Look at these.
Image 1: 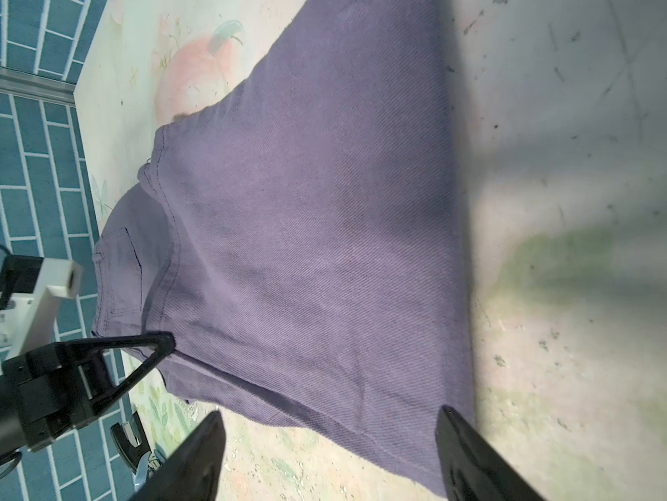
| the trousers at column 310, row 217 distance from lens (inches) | 6.8 |
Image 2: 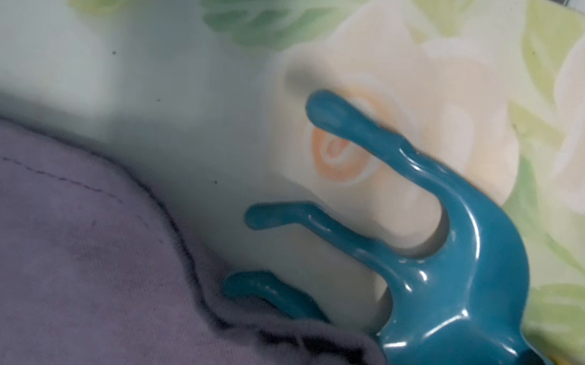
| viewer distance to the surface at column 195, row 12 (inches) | 4.9 |
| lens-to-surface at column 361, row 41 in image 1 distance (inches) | 5.7 |
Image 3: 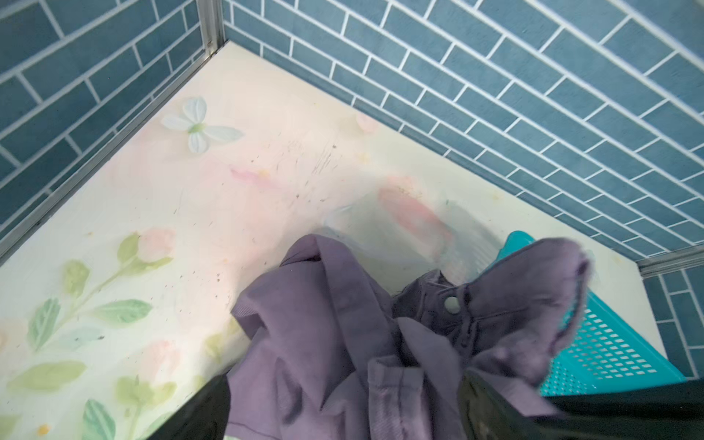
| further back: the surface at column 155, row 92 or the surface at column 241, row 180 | surface at column 155, row 92 |
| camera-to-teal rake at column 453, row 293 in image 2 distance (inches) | 4.4 |
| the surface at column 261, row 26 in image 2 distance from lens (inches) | 4.7 |
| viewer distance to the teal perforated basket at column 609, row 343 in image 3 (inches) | 15.5 |
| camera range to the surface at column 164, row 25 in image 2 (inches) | 5.0 |
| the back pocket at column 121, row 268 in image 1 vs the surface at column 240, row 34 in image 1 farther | back pocket at column 121, row 268 in image 1 |
